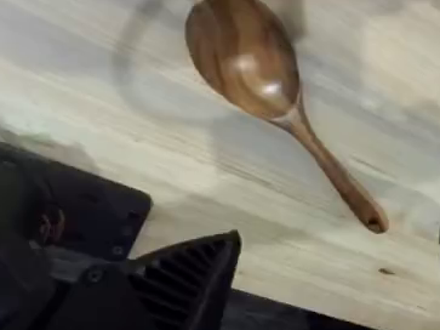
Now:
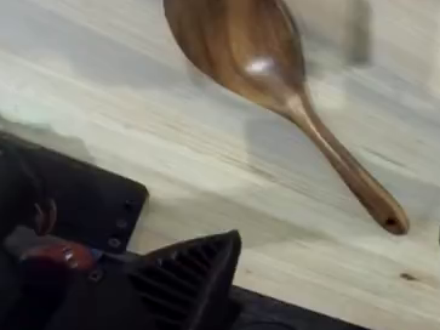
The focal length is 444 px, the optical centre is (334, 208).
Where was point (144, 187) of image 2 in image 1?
[149, 196]
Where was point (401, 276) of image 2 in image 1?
[380, 271]
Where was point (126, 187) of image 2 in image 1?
[131, 196]
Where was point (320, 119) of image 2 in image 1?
[314, 131]
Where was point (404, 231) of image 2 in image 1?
[384, 229]
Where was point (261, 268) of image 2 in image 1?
[250, 269]
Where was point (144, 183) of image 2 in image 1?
[149, 193]
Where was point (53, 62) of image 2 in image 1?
[69, 79]
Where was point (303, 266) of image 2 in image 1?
[293, 265]
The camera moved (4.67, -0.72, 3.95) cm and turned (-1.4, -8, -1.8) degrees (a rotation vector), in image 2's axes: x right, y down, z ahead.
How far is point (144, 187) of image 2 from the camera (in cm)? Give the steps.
Match in image 1: (149, 196)
Lens distortion: small
Without the rotation = (149, 196) rotated by (1.4, 8, 1.8) degrees = (219, 181)
Disparity in x = 219 - 144 = 75 px
Pixels from centre = 219 - 334 = -115 px
Depth = (focal length * move right - pixels from centre * move ahead) / disparity = (444 * 4.67 - (-115) * 3.95) / 75 = (2073.48 - (-454.25)) / 75 = 2527.73 / 75 = 33.7 cm
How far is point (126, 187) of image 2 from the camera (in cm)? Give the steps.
Match in image 1: (131, 196)
Lens distortion: small
Without the rotation = (131, 196) rotated by (1.4, 8, 1.8) degrees = (202, 181)
Disparity in x = 202 - 126 = 76 px
Pixels from centre = 202 - 334 = -132 px
Depth = (focal length * move right - pixels from centre * move ahead) / disparity = (444 * 4.67 - (-132) * 3.95) / 76 = (2073.48 - (-521.4)) / 76 = 2594.88 / 76 = 34.1 cm
